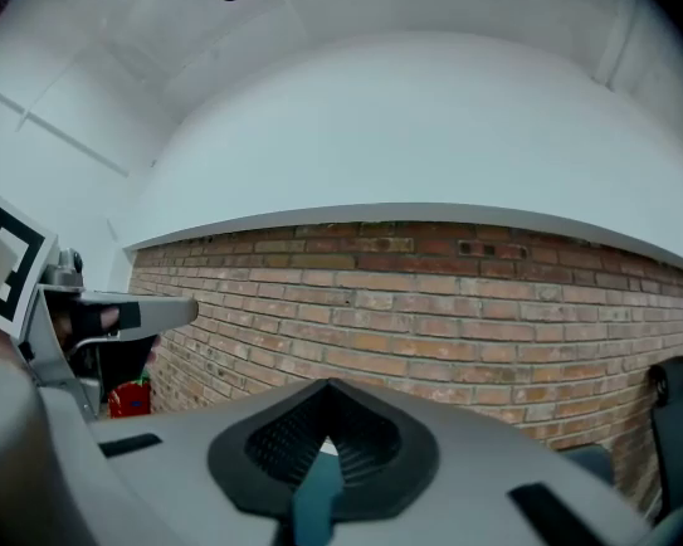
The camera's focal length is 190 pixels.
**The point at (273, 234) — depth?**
Roughly 0.696 m

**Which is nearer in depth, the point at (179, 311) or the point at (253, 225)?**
The point at (179, 311)

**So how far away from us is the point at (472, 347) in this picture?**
Roughly 0.424 m

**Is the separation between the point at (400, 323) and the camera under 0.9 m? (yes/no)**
Yes

